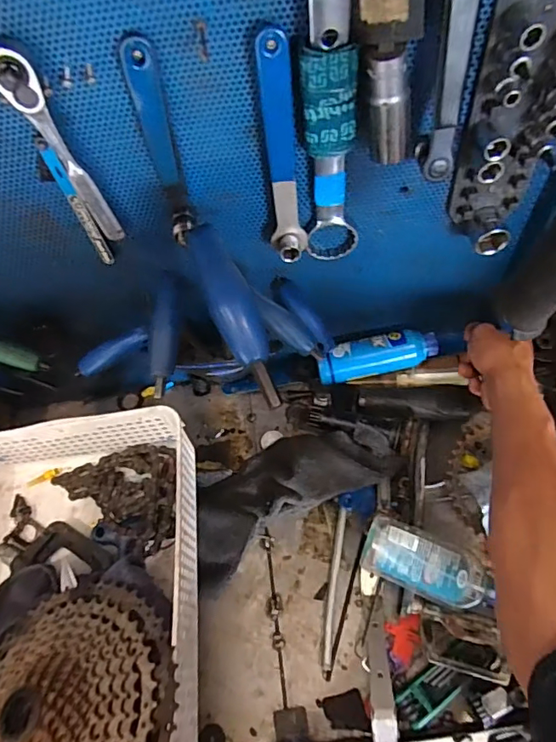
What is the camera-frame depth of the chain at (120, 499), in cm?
52.9
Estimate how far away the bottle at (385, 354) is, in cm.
65.2
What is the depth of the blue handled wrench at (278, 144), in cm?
40.8
